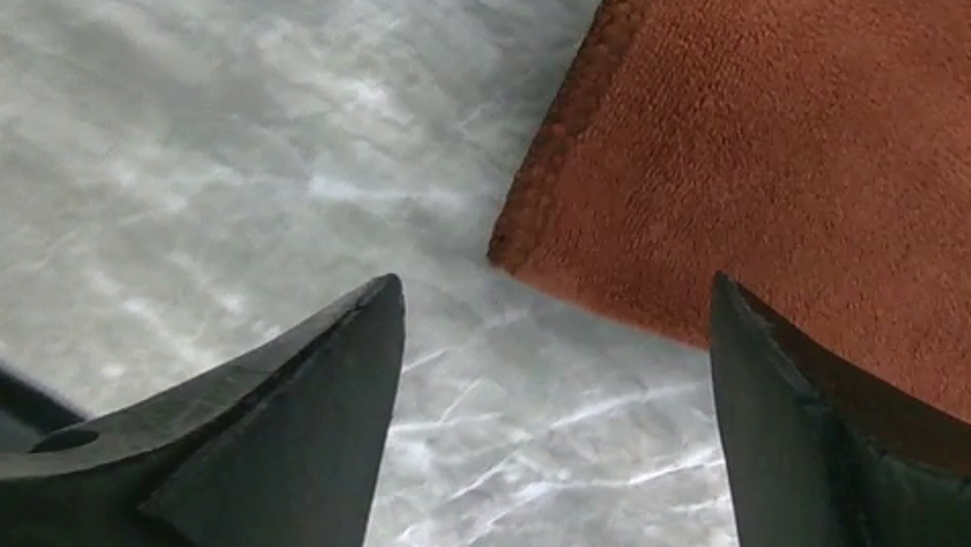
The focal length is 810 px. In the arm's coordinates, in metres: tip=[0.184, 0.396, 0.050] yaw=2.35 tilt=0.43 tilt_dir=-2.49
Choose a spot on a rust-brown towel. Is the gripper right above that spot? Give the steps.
Rust-brown towel: at (894, 78)
Where the gripper would land: (550, 236)
Error right in the image ≈ 0.069 m
Error up in the image ≈ 0.033 m
Image right, in the arm's axes = (cos(yaw), sin(yaw)) = (cos(2.35), sin(2.35)) = (-0.703, 0.711)
Image up, in the arm's axes = (-sin(yaw), cos(yaw)) = (-0.711, -0.703)
Move = error right × image right + error up × image up = 0.069 × (-0.703, 0.711) + 0.033 × (-0.711, -0.703) = (-0.072, 0.026) m
Goal = tip + move = (0.184, 0.396) + (-0.072, 0.026) = (0.112, 0.422) m
Distance to move = √((-0.072)² + 0.026²) = 0.077 m
Lined up (within 0.02 m)? 0.077 ≥ 0.02, so no
